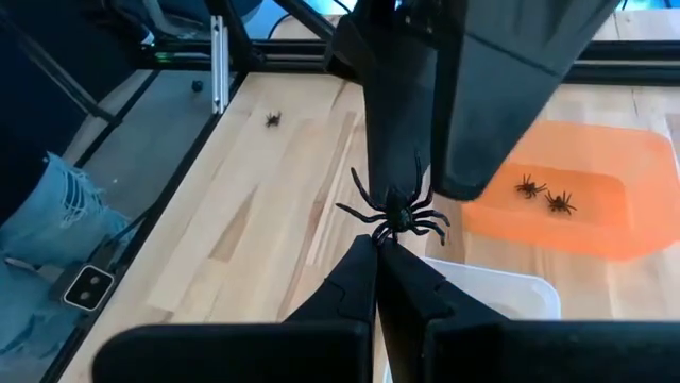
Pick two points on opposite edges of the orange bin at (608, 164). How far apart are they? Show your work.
Real span ≈ 13.9 cm
Edge pixels: (567, 252), (582, 125)
Apparent span = √((582 − 567)² + (252 − 125)²) = 128 px
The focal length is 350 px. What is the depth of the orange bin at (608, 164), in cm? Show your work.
Distance from the camera = focal length × real span ÷ apparent span = 350 × 13.9 ÷ 128 = 38.0 cm
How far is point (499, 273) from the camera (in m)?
0.301
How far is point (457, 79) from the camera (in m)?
0.081
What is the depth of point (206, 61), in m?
0.655
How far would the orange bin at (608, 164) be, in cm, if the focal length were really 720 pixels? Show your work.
Distance from the camera = focal length × real span ÷ apparent span = 720 × 13.9 ÷ 128 = 78.2 cm
